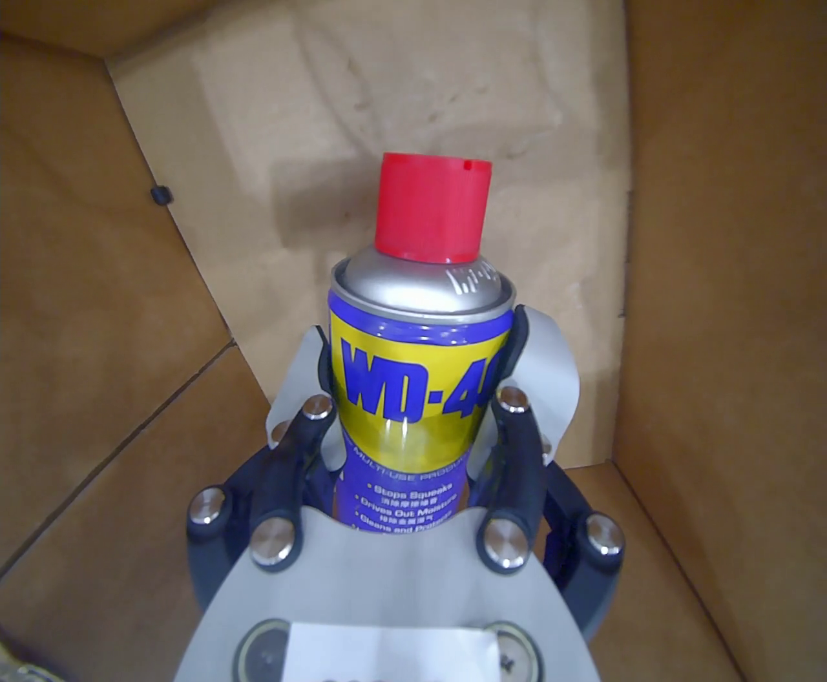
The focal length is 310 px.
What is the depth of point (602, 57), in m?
0.111
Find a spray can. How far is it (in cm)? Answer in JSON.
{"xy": [420, 311], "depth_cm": 8.3}
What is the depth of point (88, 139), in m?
0.110
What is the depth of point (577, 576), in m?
0.056
